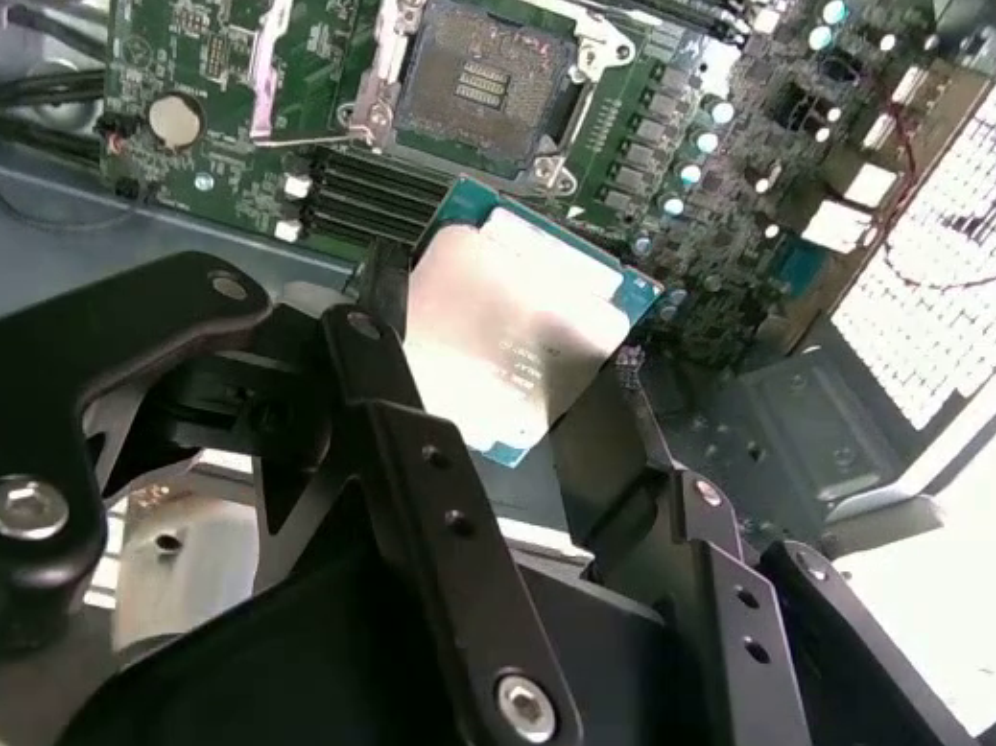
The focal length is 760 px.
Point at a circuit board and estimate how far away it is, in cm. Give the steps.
Position in the image: (311, 79)
Edge pixels: (106, 146), (835, 146)
Size in the image = 835 - 106 = 729 px
Actual size ≈ 29.8 cm
Depth = focal length * actual size / size in the image = 760 * 29.8 / 729 = 31.1 cm
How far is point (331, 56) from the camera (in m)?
0.293
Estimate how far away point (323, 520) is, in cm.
9.2
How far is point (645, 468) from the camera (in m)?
0.127
